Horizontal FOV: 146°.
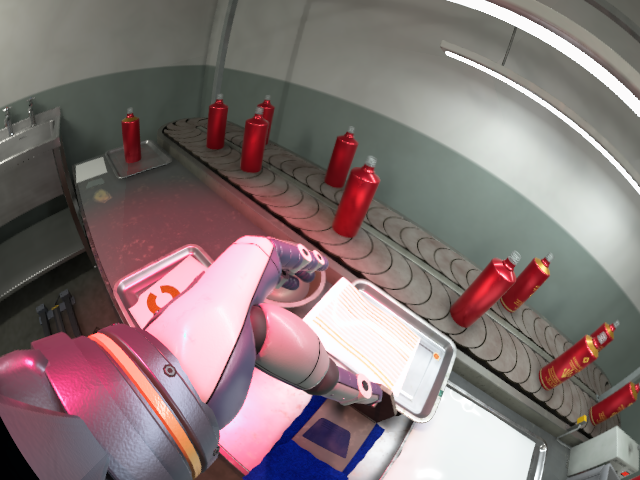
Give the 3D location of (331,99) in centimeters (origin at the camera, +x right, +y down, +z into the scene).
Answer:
(5.8, -71.0, 113.1)

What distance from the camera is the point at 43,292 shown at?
2.870 feet

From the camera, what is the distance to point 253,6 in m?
1.09

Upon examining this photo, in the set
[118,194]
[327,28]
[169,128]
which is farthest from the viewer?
[169,128]

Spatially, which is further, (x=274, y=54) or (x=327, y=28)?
(x=274, y=54)

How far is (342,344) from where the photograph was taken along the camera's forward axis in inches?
18.20

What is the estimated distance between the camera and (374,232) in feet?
2.58

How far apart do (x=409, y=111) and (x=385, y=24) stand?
43.7cm

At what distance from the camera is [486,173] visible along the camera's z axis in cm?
85.1

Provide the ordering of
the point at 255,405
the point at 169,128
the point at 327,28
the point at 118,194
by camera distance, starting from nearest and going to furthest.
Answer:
1. the point at 255,405
2. the point at 118,194
3. the point at 327,28
4. the point at 169,128

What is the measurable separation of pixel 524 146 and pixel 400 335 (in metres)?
0.87

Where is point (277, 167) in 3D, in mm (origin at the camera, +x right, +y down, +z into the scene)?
(-170, -289, 963)

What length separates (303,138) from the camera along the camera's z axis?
1335mm

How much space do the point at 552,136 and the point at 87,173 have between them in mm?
1889

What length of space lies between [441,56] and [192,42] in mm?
1762

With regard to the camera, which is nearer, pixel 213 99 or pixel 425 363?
pixel 425 363

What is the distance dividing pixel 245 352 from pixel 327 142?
1.30m

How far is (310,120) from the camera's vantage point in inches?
49.49

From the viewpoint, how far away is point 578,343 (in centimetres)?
37.4

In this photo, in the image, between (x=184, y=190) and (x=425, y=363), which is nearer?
(x=425, y=363)

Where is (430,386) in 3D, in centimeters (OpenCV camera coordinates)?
(22.9, 30.4, 42.3)

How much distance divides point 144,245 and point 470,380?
931 millimetres

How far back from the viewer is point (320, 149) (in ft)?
4.27
